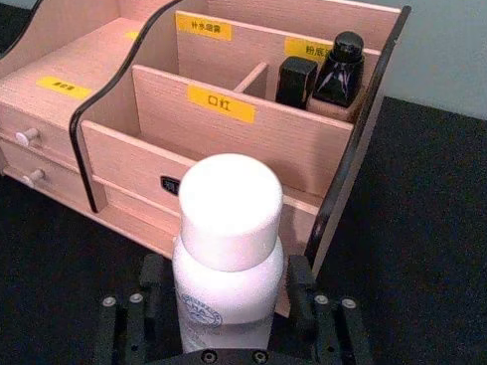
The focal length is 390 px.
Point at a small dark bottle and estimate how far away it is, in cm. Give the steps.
Position in the image: (337, 85)
Edges: (332, 102), (353, 31)
Span in the image = sqrt((353 - 332)^2 + (102 - 31)^2) = 74 px
True span ≈ 4.2 cm
Distance = focal length * true span / span in the image = 390 * 4.2 / 74 = 22.1 cm
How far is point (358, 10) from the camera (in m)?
0.289
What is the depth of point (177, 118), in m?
0.287
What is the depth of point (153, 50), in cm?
30.0
